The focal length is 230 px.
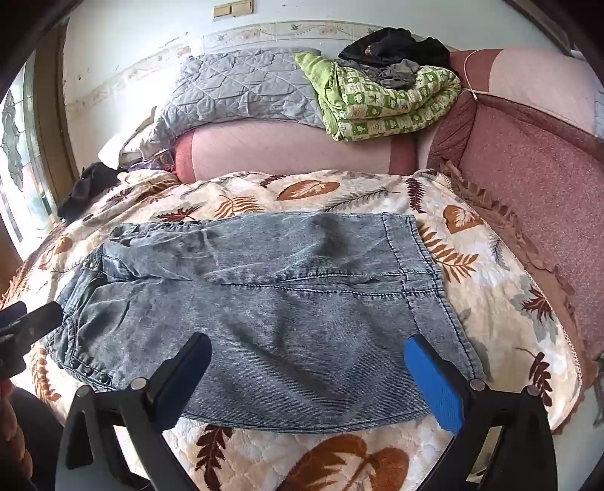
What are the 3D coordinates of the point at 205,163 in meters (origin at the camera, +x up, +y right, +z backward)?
(0.322, -0.315, -0.627)

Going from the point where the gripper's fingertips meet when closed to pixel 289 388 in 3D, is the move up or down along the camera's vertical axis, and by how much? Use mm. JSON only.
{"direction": "down", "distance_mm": 73}

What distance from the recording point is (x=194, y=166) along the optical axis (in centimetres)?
63.0

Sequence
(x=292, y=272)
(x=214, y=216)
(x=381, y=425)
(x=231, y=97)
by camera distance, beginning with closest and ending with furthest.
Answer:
(x=381, y=425), (x=292, y=272), (x=214, y=216), (x=231, y=97)

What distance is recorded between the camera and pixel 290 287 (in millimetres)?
286

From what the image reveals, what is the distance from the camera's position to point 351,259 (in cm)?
31.9

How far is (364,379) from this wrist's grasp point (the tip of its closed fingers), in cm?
10.5

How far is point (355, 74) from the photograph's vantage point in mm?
460

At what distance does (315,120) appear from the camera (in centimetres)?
55.4

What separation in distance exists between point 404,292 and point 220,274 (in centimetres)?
23.7

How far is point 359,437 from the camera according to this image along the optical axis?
0.16m

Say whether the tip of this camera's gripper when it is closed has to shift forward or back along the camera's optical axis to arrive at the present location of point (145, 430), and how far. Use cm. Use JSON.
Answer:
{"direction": "back", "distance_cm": 8.8}

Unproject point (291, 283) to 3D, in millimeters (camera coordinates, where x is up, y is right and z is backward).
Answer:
(-21, -18, -289)

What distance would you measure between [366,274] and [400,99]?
498mm

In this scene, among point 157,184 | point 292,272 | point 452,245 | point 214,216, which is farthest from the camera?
point 157,184

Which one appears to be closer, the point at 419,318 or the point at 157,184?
the point at 419,318

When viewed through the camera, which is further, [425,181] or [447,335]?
[425,181]

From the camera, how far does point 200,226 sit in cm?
39.9

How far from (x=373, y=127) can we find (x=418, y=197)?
22.3 cm

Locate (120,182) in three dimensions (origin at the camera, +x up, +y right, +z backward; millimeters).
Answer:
(313, -694, -618)

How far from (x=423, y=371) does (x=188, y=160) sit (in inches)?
31.12

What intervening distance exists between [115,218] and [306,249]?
0.53 metres

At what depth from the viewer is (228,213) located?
1.463ft

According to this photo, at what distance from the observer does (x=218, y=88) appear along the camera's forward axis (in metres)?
0.50

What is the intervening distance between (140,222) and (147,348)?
383 millimetres

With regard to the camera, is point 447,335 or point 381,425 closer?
point 381,425

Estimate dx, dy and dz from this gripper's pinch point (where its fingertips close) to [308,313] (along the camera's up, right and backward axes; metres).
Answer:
(-0.016, 0.001, -0.128)
